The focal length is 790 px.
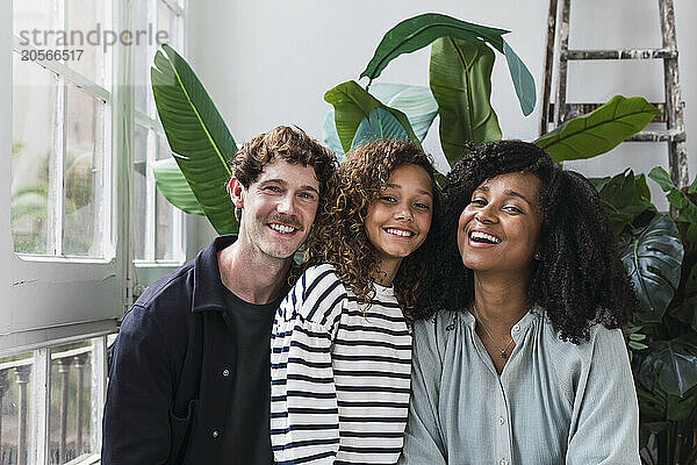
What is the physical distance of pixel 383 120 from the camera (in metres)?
1.97

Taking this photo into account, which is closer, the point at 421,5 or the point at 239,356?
the point at 239,356

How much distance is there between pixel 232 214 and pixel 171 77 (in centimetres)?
39

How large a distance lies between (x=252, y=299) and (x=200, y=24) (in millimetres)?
1408

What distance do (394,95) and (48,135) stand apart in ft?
3.56

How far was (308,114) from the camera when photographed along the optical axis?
277 centimetres

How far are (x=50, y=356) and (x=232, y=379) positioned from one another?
407mm

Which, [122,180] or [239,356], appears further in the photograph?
[122,180]

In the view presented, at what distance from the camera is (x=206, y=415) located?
162 cm

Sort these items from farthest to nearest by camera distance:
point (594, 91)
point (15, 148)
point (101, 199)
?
point (594, 91)
point (101, 199)
point (15, 148)

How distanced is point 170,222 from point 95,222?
637 mm

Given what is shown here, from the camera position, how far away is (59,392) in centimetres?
178

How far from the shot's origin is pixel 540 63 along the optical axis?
2727 mm

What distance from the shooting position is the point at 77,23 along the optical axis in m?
1.83

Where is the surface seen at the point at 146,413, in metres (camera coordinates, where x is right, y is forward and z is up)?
(-0.40, 1.55, -0.36)

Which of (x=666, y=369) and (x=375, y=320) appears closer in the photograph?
(x=375, y=320)

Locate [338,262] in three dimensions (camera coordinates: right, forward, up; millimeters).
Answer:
(-21, 1662, -62)

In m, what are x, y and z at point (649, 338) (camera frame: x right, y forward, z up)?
(0.85, 2.21, -0.30)

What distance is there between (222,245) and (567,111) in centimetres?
133

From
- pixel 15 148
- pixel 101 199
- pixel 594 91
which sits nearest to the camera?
pixel 15 148

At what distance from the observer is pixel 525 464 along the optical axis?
5.47ft

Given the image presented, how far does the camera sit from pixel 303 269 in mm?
1734

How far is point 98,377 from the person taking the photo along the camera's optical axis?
201cm
